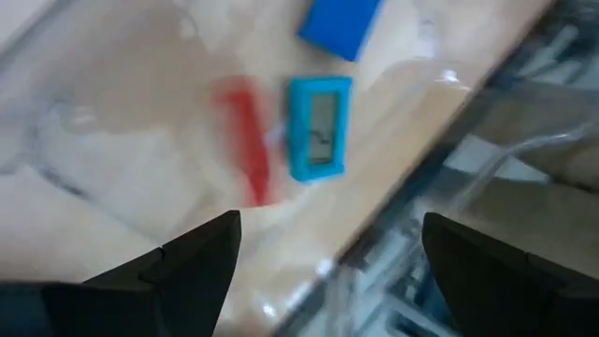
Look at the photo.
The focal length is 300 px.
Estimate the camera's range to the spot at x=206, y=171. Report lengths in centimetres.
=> 18.5 centimetres
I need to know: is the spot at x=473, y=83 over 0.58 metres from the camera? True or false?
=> False
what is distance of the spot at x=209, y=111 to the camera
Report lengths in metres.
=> 0.171 metres
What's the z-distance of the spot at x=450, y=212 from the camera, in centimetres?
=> 33.4 centimetres
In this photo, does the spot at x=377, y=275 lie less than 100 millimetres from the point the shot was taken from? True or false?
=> False
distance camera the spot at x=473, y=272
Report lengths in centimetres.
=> 7.8 centimetres
